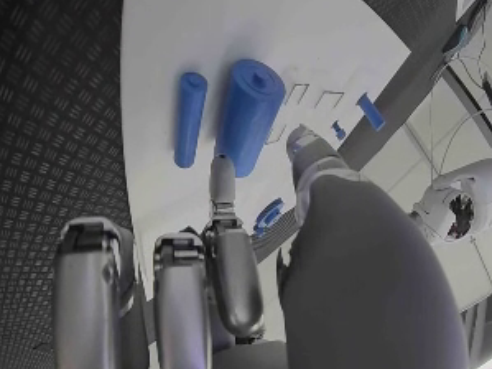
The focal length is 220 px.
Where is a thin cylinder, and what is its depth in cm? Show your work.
Position in the image: (190, 116)
Edge pixels: (186, 167), (193, 72)
Apparent span = sqrt((193 - 186)^2 + (167 - 72)^2) = 95 px
Physical span ≈ 4.9 cm
Distance = focal length * physical span / apparent span = 220 * 4.9 / 95 = 11.3 cm
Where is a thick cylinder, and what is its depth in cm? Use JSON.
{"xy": [249, 112], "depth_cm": 11.6}
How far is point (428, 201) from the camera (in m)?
0.35
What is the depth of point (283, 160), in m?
0.28
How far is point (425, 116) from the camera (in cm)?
113.0
